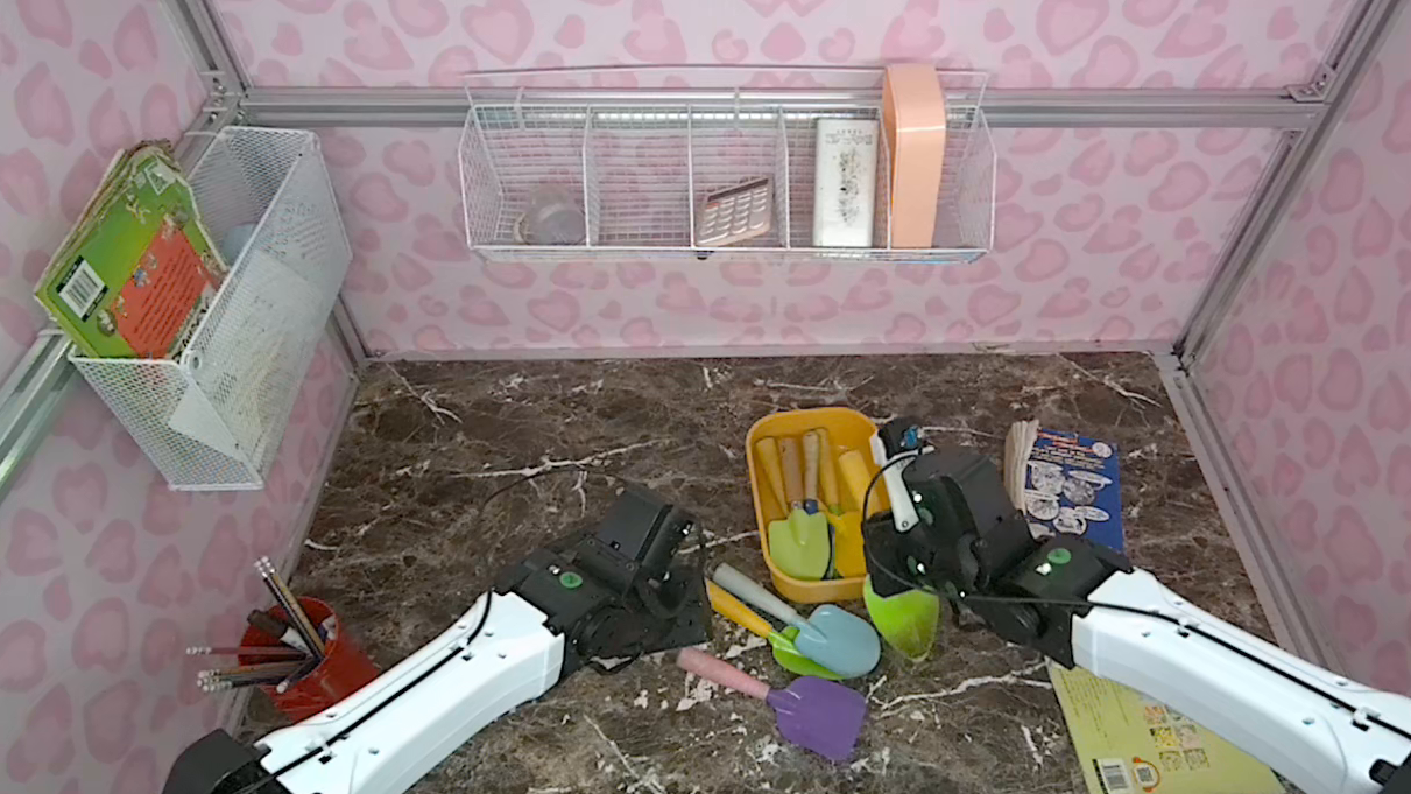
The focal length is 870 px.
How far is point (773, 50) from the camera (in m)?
0.950
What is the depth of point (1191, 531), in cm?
104.4
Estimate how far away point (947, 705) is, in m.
0.907
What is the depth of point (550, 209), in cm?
95.0
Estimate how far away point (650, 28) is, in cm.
93.3
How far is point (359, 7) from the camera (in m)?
0.908
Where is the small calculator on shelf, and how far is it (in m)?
(742, 210), 0.955 m
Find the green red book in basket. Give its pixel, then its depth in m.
(138, 269), 0.735 m
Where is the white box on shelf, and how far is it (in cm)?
(846, 149), 93.7 cm
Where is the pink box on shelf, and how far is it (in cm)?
(915, 120), 82.8 cm
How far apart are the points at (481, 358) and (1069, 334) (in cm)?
84.6
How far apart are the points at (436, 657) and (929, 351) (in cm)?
89.6
